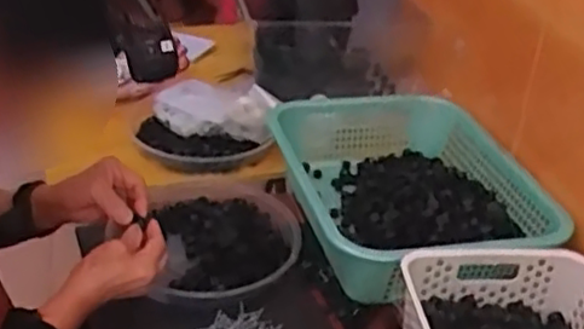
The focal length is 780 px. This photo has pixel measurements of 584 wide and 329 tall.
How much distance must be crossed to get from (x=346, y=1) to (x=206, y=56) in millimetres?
291

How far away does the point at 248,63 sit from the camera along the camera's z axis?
1.481 meters

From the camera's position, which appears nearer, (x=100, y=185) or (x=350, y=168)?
(x=100, y=185)

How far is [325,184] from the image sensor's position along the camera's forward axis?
3.795 ft

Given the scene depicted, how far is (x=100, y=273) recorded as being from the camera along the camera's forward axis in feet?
2.566

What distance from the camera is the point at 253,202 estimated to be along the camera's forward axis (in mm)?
1073

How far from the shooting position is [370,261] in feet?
2.858

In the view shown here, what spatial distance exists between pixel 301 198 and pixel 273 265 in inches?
10.43

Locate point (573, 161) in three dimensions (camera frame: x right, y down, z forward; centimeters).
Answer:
(36.9, -0.3, 105.3)

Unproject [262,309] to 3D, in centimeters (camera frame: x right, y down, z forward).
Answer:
(-3.3, 16.5, 88.2)

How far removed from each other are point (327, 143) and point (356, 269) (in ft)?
1.116

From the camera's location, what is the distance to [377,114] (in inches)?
48.26

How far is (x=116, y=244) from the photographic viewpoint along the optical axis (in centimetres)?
80.4

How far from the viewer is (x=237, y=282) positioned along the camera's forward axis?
0.869 metres

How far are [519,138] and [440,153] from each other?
0.444 feet

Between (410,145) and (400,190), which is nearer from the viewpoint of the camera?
(400,190)

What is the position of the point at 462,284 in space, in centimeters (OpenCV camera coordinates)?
(18.7, 13.3, 86.2)

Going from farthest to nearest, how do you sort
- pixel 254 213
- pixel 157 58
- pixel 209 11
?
pixel 209 11
pixel 254 213
pixel 157 58

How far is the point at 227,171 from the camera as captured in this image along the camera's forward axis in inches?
45.75

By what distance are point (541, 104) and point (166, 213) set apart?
54.8cm

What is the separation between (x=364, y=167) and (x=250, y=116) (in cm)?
19.2

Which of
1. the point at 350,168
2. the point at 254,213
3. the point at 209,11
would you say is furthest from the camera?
the point at 209,11

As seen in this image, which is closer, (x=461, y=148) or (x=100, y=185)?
(x=100, y=185)
